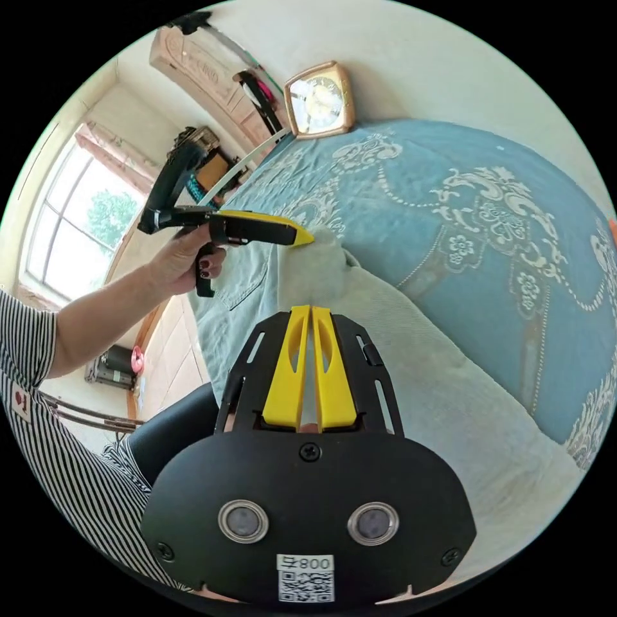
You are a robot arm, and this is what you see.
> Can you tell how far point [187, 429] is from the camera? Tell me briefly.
Close to 27.3 cm.
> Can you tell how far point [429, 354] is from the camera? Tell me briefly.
Close to 17.2 cm.
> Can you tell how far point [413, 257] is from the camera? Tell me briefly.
Close to 24.5 cm.
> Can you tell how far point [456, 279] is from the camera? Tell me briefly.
Close to 20.1 cm.
